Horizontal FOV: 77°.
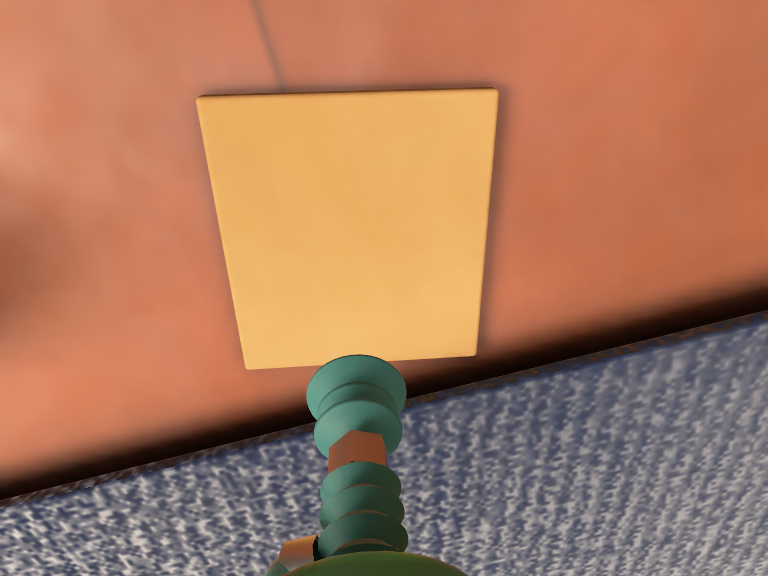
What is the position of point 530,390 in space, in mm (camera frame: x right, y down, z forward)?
(66, 46, 220)

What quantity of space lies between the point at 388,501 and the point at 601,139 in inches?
6.74

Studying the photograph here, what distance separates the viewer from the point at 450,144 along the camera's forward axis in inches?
7.31

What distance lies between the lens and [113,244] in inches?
7.94

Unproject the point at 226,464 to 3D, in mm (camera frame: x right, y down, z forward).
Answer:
(-73, 82, 226)

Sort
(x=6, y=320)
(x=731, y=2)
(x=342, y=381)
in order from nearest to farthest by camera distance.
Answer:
(x=342, y=381) < (x=731, y=2) < (x=6, y=320)

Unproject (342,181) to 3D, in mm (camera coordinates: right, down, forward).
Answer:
(-16, -41, 189)

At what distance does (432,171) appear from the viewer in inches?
7.48

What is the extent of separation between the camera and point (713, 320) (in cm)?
24.4

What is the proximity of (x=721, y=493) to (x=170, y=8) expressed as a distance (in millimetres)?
343

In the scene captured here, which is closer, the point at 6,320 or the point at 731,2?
the point at 731,2

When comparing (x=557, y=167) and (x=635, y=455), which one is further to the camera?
(x=635, y=455)

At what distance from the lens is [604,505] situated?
261 mm

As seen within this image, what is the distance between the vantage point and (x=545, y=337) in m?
0.241

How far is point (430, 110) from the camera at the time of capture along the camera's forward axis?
0.179m

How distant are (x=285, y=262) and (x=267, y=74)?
0.236ft

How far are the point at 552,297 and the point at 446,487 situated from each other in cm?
10.8

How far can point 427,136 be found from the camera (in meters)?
0.184

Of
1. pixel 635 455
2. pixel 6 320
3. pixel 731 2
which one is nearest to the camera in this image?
pixel 731 2

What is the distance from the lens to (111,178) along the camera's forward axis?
18.9cm

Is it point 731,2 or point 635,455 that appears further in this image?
point 635,455

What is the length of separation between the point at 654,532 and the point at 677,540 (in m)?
0.019

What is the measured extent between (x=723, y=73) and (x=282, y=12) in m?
0.169
